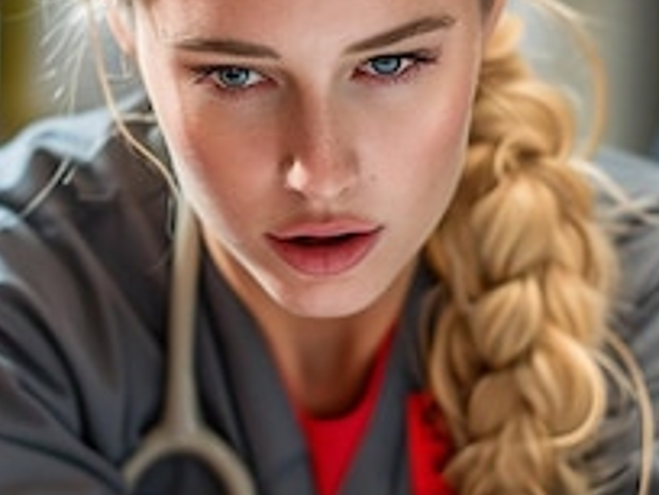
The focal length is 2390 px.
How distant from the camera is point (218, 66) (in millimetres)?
1223

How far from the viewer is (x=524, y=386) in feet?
4.52

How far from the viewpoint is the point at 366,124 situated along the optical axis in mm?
1231

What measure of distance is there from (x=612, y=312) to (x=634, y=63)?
9.87 feet

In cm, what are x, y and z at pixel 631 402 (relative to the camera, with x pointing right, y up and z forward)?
(18, -9, 141)

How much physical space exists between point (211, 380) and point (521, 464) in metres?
0.19

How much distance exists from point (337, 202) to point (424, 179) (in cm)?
6

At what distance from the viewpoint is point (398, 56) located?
123cm

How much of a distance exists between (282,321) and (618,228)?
8.8 inches

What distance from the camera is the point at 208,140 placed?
1.25 m

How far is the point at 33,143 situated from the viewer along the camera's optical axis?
4.67ft

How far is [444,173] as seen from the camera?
130cm

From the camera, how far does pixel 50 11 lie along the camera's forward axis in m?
1.46

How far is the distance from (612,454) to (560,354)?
7 cm

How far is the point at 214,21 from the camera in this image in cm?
121

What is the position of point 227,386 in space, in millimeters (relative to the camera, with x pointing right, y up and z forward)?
(-60, -81, 1396)

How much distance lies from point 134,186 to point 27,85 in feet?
6.23

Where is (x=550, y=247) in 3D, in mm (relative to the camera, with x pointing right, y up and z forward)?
(131, 0, 1411)
